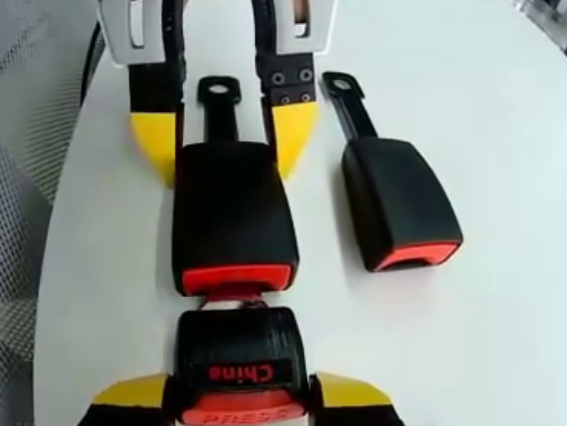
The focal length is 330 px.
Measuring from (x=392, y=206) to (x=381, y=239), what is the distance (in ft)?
0.06

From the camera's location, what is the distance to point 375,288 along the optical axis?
0.16 m

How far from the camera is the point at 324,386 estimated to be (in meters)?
0.10

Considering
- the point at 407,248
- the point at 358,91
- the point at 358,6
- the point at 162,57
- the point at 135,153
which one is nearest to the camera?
the point at 162,57

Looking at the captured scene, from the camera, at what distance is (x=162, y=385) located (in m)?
0.09

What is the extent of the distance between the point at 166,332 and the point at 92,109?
162 millimetres

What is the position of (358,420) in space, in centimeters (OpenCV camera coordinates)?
(2.4, 5.9, 7.9)

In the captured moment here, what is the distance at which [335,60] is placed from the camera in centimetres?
26.1

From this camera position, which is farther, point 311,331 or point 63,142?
point 63,142

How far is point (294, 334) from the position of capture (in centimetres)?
12.4

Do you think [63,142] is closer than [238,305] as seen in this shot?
No

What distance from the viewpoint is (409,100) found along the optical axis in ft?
0.85

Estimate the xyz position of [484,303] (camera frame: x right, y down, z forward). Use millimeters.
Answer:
(132, 53, 175)

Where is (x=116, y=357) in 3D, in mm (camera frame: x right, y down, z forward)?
(-73, 64, 120)

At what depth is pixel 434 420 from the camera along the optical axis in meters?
0.13

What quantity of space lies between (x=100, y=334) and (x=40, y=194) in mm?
99

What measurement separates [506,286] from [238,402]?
19.4 centimetres

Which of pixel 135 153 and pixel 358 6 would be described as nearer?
pixel 135 153

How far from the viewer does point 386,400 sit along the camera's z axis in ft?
0.29

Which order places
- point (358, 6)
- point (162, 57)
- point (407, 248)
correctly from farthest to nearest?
1. point (358, 6)
2. point (407, 248)
3. point (162, 57)

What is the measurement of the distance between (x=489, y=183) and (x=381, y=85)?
0.12 metres

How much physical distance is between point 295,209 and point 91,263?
4.38 inches

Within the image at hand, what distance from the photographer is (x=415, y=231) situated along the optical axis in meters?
0.15
